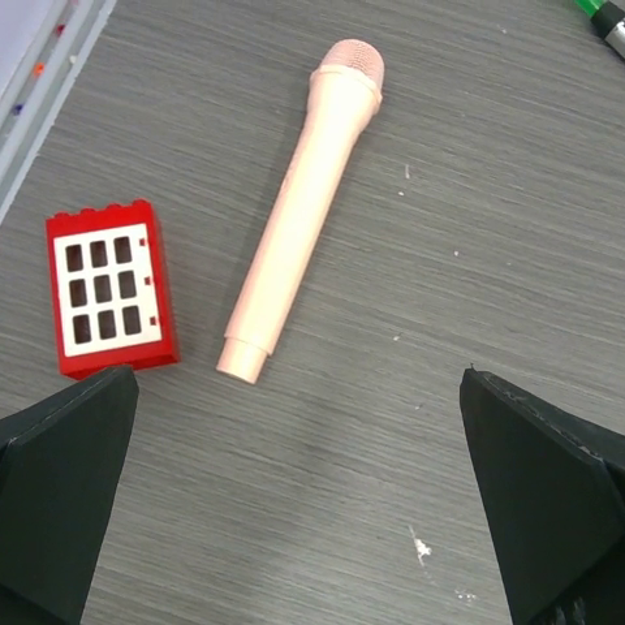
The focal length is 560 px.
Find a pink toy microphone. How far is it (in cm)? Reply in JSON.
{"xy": [347, 78], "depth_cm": 35.5}
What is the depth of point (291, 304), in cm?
34.6
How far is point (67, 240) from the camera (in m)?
0.33
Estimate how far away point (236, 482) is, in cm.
33.7
